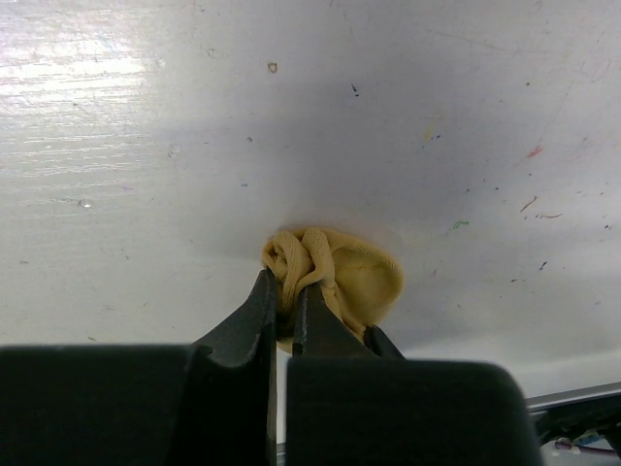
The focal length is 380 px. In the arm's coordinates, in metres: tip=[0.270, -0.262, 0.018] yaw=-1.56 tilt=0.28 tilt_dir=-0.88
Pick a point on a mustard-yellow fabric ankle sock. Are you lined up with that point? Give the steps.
Mustard-yellow fabric ankle sock: pixel (359, 277)
Where the gripper would land: (288, 259)
Error right in the picture ≈ 0.029 m
Error up in the picture ≈ -0.010 m
Picture right, in the arm's axes = (cos(yaw), sin(yaw)) = (cos(-1.56), sin(-1.56)) = (0.011, -1.000)
Picture up, in the arm's axes = (-sin(yaw), cos(yaw)) = (1.000, 0.011)
Move = error right · picture right + error up · picture up = 0.029 · (0.011, -1.000) + (-0.010) · (1.000, 0.011) = (-0.010, -0.029) m
Target = tip + move = (0.270, -0.262) + (-0.010, -0.029) = (0.260, -0.291) m
Distance to move = √((-0.010)² + (-0.029)²) = 0.031 m
Lined up (within 0.02 m)? 0.031 ≥ 0.02, so no
